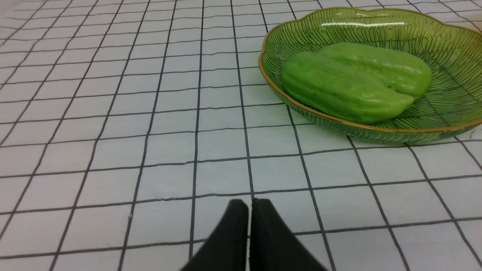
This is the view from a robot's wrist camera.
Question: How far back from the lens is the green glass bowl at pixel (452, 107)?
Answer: 0.345 meters

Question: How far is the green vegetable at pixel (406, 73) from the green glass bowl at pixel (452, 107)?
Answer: 0.066 meters

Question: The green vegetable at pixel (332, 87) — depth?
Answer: 0.316 meters

